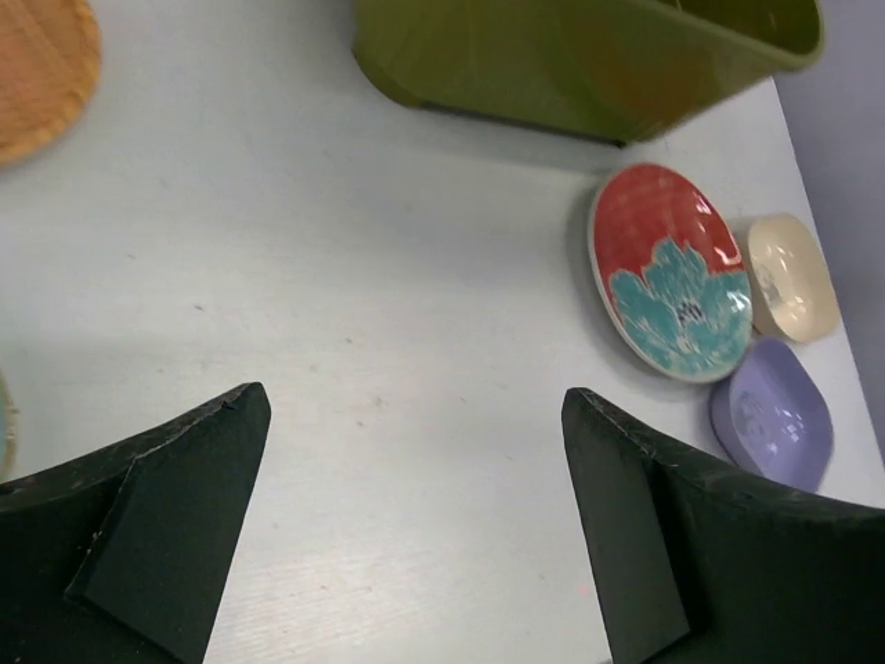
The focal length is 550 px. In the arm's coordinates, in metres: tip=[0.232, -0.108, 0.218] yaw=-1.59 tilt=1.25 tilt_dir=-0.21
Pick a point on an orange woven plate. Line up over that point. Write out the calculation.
Orange woven plate: at (50, 42)
Spot straight below the gripper: (256, 460)
Offset right in the picture ≈ -0.141 m
Offset up in the picture ≈ 0.220 m
Picture right, in the arm's axes = (cos(yaw), sin(yaw)) = (cos(-1.59), sin(-1.59)) = (-0.019, -1.000)
Picture up, in the arm's axes = (-sin(yaw), cos(yaw)) = (1.000, -0.019)
Move = offset right * picture right + offset up * picture up = -0.141 * (-0.019, -1.000) + 0.220 * (1.000, -0.019) = (0.223, 0.137) m
Target = tip + move = (0.232, -0.108) + (0.223, 0.137) = (0.455, 0.029) m
Length of the move = sqrt(0.223^2 + 0.137^2) = 0.262 m
Already lined up (within 0.02 m)? 0.262 >= 0.02, so no
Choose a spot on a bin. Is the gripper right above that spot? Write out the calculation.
Bin: at (610, 69)
Spot straight below the gripper: (256, 460)
Offset right in the picture ≈ 0.200 m
Offset up in the picture ≈ 0.280 m
Picture right, in the arm's axes = (cos(yaw), sin(yaw)) = (cos(-1.59), sin(-1.59)) = (-0.019, -1.000)
Picture up, in the arm's axes = (-sin(yaw), cos(yaw)) = (1.000, -0.019)
Move = offset right * picture right + offset up * picture up = 0.200 * (-0.019, -1.000) + 0.280 * (1.000, -0.019) = (0.276, -0.205) m
Target = tip + move = (0.232, -0.108) + (0.276, -0.205) = (0.508, -0.313) m
Length of the move = sqrt(0.276^2 + (-0.205)^2) = 0.344 m
Lined up (within 0.02 m)? 0.344 >= 0.02, so no
